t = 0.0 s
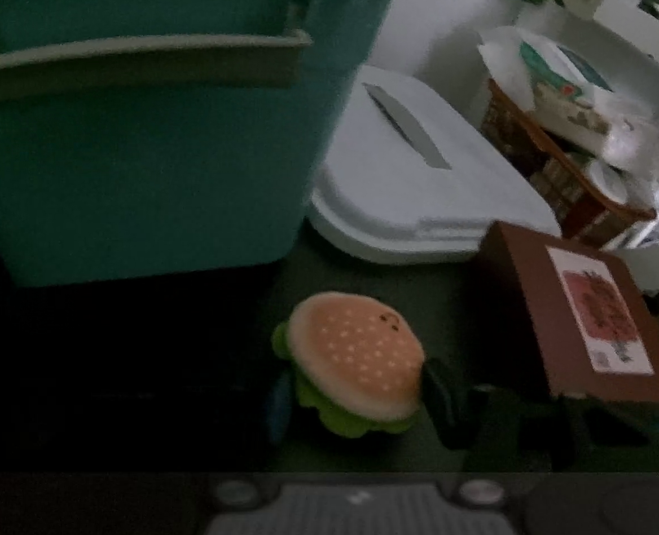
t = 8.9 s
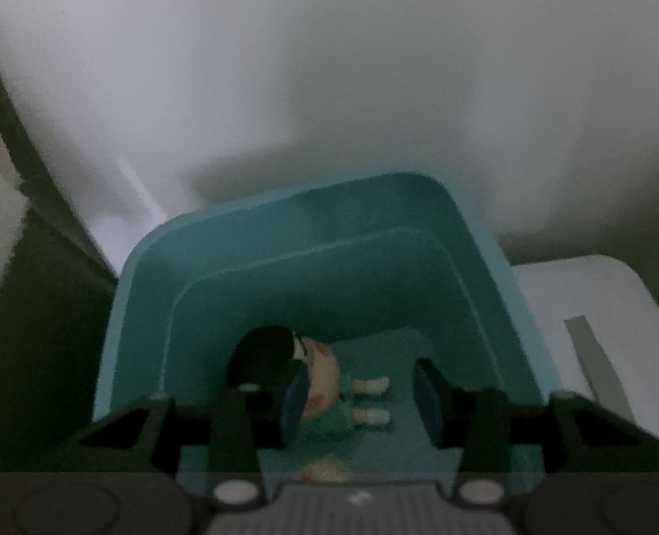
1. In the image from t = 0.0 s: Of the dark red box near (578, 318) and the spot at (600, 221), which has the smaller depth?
dark red box near (578, 318)
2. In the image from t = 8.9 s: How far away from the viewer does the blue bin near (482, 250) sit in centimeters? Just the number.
17.8
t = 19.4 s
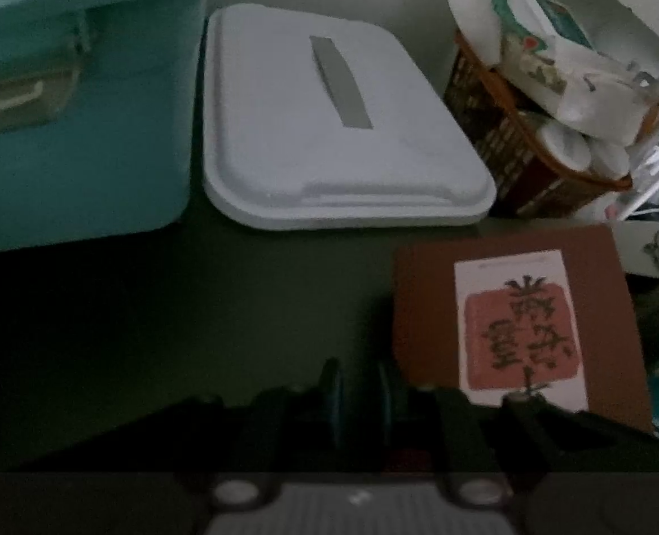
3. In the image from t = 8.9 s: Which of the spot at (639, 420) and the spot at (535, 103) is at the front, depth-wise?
spot at (639, 420)
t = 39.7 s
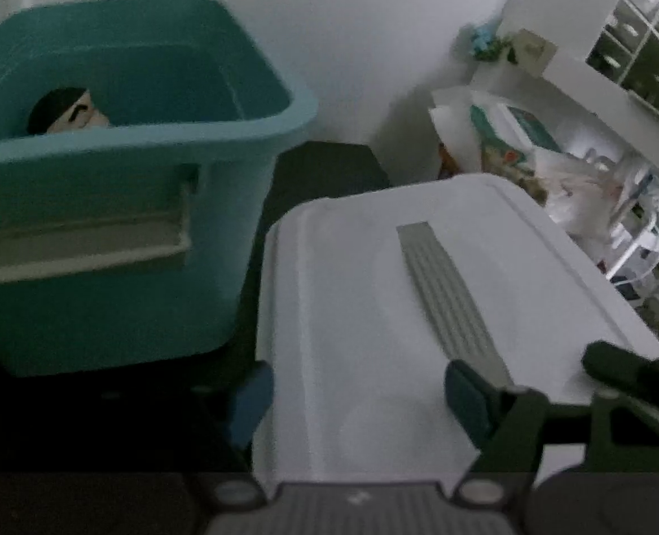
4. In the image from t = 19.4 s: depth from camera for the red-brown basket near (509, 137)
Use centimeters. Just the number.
31.0
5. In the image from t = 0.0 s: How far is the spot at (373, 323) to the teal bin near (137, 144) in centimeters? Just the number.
9.8
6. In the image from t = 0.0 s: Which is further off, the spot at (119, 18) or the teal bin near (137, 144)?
teal bin near (137, 144)
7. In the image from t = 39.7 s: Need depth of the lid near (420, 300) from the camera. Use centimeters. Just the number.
19.9
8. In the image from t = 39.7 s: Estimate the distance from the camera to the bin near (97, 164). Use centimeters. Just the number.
11.0
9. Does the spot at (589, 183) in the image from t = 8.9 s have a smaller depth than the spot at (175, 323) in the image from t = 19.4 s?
Nope.
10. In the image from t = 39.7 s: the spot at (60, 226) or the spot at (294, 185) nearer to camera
spot at (60, 226)
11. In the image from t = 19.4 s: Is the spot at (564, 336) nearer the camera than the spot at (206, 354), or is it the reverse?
spot at (564, 336)
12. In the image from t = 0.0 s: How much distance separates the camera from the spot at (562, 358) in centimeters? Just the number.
15.1
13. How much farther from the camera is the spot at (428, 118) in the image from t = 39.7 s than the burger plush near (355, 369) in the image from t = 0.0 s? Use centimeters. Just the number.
39.9
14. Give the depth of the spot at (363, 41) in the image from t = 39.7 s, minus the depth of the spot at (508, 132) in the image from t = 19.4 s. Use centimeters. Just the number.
11.9
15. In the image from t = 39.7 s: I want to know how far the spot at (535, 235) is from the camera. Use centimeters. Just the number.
23.0
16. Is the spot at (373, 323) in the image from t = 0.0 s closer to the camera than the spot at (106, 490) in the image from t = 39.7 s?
Nope.
